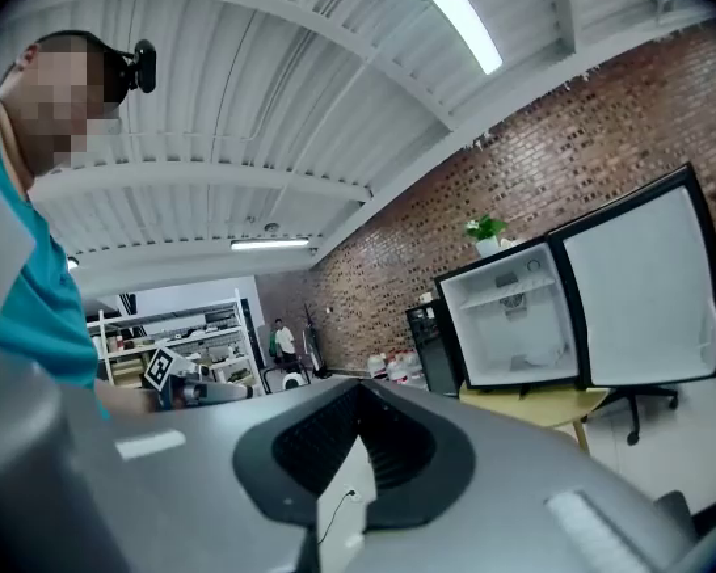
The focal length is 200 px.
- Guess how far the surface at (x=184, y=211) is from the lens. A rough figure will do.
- It's roughly 191 cm from the lens.
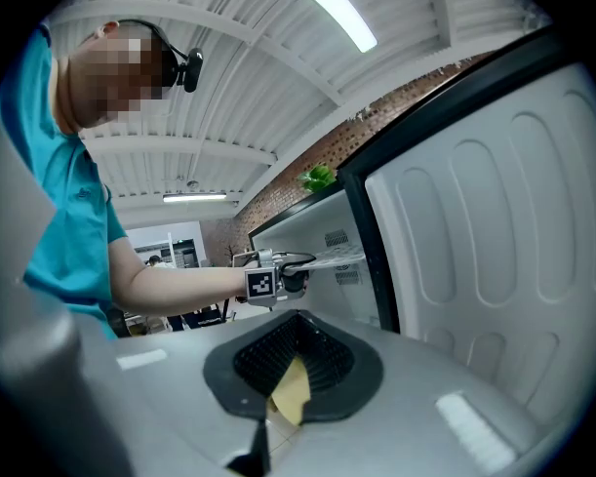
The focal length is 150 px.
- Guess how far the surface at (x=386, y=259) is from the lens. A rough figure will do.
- It's roughly 16 cm from the lens.
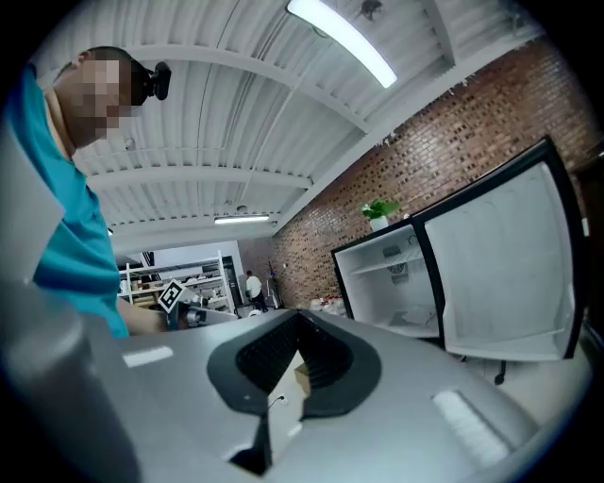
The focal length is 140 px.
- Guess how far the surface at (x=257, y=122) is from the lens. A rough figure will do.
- It's roughly 141 cm from the lens.
